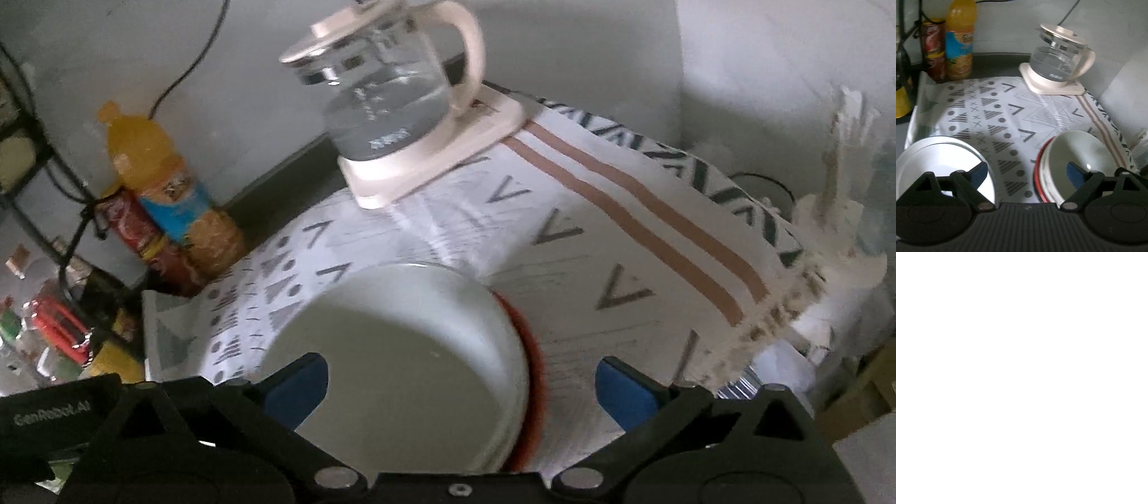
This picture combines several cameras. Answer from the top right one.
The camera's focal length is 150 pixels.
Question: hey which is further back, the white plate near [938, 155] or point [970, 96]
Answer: point [970, 96]

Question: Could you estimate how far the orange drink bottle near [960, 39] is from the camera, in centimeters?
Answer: approximately 29.5 cm

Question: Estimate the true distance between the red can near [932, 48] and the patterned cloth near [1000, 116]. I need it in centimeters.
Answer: approximately 27.8 cm

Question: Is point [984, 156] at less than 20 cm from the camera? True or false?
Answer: false

